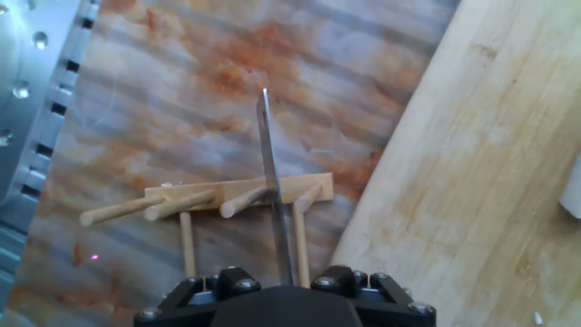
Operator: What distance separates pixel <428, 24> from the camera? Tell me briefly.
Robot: Close to 31.9 cm.
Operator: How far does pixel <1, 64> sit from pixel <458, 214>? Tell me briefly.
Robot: I'd say 40.1 cm.
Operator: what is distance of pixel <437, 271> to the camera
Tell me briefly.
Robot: Around 30.4 cm.
